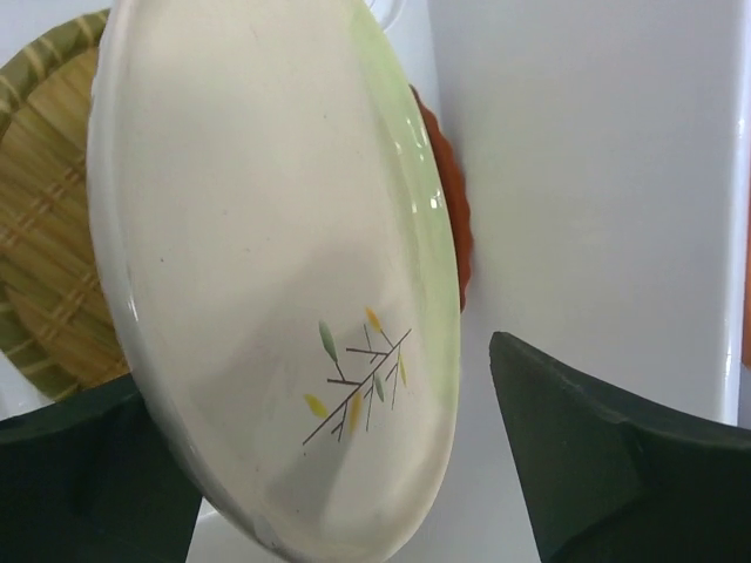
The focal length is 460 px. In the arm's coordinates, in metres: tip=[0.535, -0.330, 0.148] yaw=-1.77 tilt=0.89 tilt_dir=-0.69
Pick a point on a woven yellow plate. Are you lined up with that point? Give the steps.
Woven yellow plate: at (59, 339)
Going straight down, the gripper lands at: (304, 316)
Gap right in the image ≈ -0.087 m
Gap up in the image ≈ -0.001 m
Image right, in the arm's axes = (cos(yaw), sin(yaw)) = (cos(-1.77), sin(-1.77)) = (-0.198, -0.980)
Image up, in the arm's axes = (-sin(yaw), cos(yaw)) = (0.980, -0.198)
Move = gap right · image right + gap up · image up = -0.087 · (-0.198, -0.980) + (-0.001) · (0.980, -0.198) = (0.016, 0.085) m
New position = tip + move = (0.535, -0.330) + (0.016, 0.085) = (0.551, -0.245) m
Length of the move = √(0.016² + 0.085²) = 0.086 m
Lined up (within 0.02 m)? 0.086 ≥ 0.02, so no
